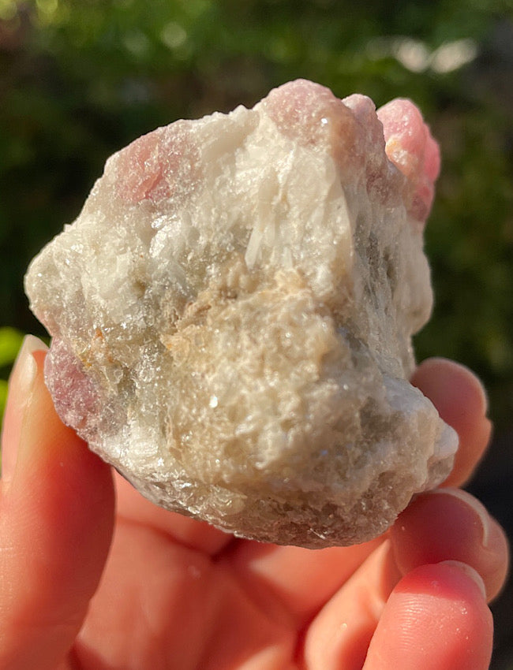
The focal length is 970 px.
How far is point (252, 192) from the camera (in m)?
0.131
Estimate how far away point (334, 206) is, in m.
0.129
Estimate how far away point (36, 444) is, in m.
0.147
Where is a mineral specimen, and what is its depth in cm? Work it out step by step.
Pixel: (256, 317)
Edges: (256, 537), (263, 99)
Size in pixels = √((263 - 256)² + (537 - 99)²) = 438 px
Real size ≈ 6.0 cm
Distance from the camera = focal length · real size / size in pixels = 970 · 6.0 / 438 = 13.3 cm
